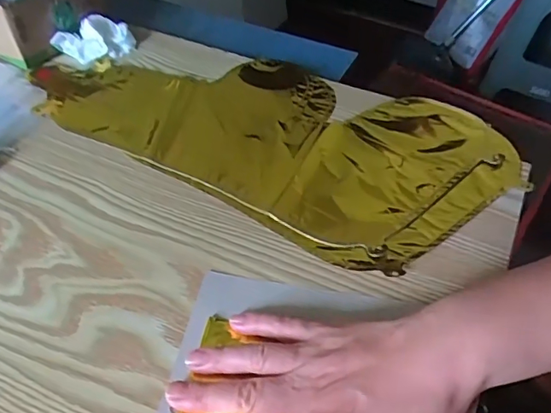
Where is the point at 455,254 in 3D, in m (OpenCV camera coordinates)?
(0.135, 0.036, 0.370)

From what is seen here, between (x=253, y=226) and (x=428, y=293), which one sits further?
(x=253, y=226)

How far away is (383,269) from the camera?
35.7cm

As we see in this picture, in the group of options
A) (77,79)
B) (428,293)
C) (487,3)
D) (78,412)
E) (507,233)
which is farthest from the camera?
(487,3)

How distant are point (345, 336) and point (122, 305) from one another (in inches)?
6.11

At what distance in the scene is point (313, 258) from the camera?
37.0 centimetres

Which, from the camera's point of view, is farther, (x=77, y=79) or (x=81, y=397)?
(x=77, y=79)

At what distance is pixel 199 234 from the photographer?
1.274 feet

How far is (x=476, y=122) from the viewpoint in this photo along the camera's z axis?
47.7 centimetres

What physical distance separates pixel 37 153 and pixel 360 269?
305 millimetres

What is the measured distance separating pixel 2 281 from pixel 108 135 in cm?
16.1

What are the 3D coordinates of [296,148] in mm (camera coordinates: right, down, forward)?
(20, -52, 454)

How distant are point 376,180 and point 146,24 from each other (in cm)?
36.1

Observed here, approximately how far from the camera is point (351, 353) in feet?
0.923

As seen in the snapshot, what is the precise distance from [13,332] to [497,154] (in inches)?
16.08

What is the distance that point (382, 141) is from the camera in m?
0.455

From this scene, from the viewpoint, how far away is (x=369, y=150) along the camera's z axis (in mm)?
442

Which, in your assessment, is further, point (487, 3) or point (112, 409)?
point (487, 3)

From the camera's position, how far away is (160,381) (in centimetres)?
30.8

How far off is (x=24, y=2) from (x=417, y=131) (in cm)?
41.0

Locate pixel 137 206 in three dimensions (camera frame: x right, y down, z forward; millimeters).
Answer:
(-111, 0, 407)

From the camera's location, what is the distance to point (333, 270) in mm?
362

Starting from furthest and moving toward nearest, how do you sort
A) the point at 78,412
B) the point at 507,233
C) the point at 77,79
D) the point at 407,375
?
1. the point at 77,79
2. the point at 507,233
3. the point at 78,412
4. the point at 407,375
